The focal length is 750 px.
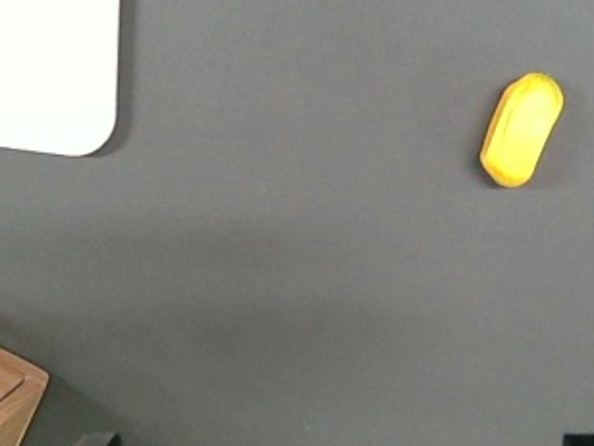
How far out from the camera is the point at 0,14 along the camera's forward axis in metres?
0.58

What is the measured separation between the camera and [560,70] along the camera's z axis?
0.52m

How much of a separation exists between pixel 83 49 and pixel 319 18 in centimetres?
18.0

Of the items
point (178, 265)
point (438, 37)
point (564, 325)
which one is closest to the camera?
point (438, 37)

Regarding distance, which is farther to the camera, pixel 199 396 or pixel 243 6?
pixel 199 396

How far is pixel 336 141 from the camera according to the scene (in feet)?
1.85

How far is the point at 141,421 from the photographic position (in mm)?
652

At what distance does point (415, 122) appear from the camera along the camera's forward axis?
0.55 metres

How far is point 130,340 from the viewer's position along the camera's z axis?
634 mm

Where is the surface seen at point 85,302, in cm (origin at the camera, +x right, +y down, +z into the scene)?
(-17.0, 6.4, 63.2)

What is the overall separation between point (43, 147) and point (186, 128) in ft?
0.38

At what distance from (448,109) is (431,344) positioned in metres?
0.19

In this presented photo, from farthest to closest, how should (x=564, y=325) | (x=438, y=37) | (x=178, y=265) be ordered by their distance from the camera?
1. (x=178, y=265)
2. (x=564, y=325)
3. (x=438, y=37)

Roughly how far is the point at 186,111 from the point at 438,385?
296 millimetres

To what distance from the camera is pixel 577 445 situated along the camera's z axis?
129mm

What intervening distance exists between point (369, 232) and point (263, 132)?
11.2 cm

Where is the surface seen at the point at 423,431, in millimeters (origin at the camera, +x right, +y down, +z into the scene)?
(105, 172, 613)

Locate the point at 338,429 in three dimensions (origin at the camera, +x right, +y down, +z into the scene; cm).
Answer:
(3.6, 17.1, 62.5)

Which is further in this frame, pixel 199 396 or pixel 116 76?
pixel 199 396

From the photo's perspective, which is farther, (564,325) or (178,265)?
(178,265)

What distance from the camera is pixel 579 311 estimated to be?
0.57m

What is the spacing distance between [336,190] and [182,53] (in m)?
0.15

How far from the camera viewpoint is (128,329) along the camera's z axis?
24.88 inches
